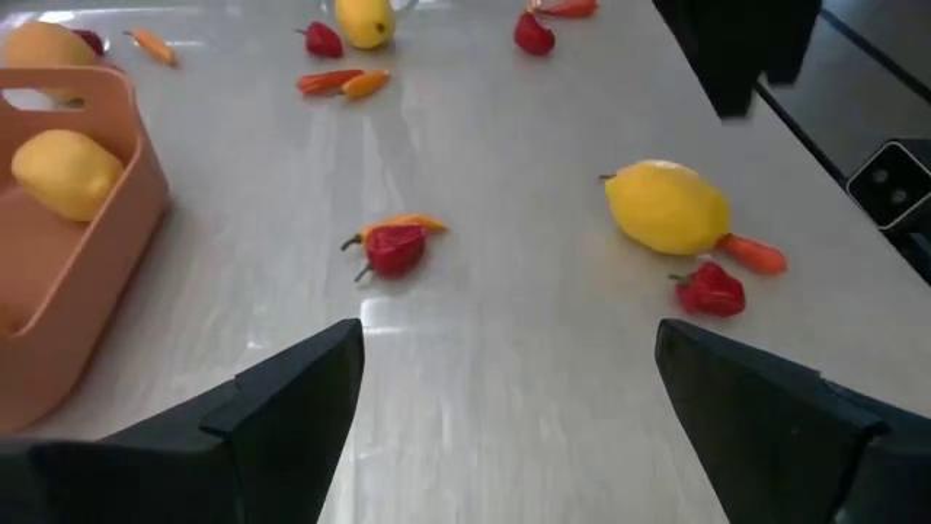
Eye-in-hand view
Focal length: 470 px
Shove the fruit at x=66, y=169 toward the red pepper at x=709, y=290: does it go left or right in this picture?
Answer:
right
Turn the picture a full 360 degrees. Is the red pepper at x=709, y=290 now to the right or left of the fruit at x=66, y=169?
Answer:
right
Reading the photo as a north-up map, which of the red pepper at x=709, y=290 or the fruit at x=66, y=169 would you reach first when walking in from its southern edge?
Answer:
the red pepper
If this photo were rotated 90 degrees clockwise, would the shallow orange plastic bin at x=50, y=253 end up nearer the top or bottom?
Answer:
top
